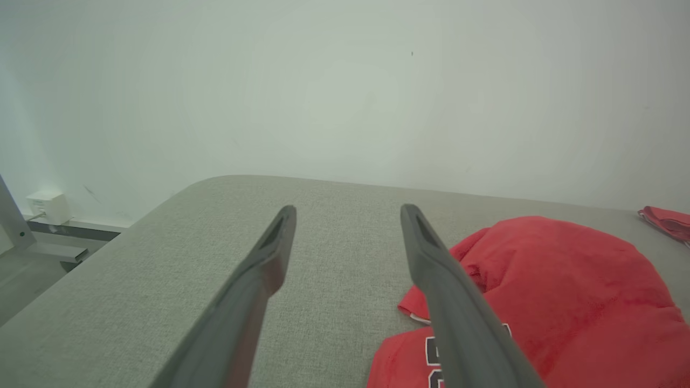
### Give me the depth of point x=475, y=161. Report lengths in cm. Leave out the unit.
65.1

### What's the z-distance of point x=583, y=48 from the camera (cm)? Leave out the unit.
53.1

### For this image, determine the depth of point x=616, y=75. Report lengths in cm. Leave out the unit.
54.6

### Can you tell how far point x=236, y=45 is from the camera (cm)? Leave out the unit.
57.2

